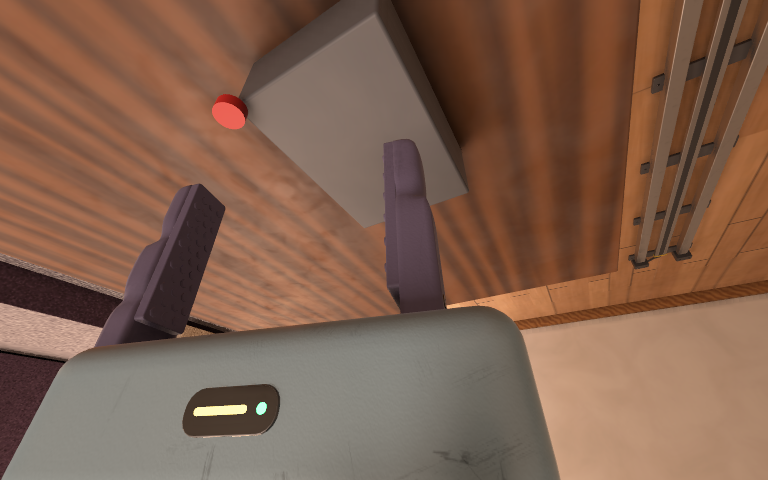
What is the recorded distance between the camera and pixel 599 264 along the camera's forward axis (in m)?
0.404

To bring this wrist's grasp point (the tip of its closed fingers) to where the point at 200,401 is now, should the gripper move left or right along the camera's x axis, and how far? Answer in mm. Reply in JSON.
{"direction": "left", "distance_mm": 35}

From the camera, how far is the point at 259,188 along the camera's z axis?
0.288 m

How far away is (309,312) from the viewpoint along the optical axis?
54.5 cm

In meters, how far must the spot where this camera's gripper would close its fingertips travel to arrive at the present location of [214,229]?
0.073

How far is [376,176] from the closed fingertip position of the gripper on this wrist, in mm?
99

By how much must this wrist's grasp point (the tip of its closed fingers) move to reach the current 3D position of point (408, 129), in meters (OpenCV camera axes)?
(0.013, -0.034, 0.066)

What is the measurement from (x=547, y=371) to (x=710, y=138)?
2003 mm

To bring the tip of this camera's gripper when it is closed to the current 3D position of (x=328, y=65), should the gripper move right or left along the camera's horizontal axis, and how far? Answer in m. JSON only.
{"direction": "left", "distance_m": 0.027}

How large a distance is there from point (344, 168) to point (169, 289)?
0.129 meters

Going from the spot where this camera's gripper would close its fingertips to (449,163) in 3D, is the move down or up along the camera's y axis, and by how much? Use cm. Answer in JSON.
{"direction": "up", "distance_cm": 2.0}

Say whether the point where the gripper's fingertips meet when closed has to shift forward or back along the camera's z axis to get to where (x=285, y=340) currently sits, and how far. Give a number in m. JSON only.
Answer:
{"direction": "back", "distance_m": 0.053}

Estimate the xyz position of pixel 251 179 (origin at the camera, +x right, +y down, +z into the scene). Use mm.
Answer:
(-116, -53, 279)

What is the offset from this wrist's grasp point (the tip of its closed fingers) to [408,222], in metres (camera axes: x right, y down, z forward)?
(0.006, 0.024, -0.029)

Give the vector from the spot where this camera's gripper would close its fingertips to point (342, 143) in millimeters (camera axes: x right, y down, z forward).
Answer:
(-26, -29, 75)

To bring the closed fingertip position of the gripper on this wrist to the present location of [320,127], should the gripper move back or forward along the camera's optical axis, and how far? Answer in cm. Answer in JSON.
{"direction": "forward", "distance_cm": 6.5}

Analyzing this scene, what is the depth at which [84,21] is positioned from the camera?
0.176 metres

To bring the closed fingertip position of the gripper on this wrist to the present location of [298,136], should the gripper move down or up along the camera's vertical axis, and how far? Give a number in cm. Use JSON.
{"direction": "up", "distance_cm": 3.2}

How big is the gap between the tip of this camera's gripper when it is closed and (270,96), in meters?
0.090

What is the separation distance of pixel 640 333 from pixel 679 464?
81.4cm
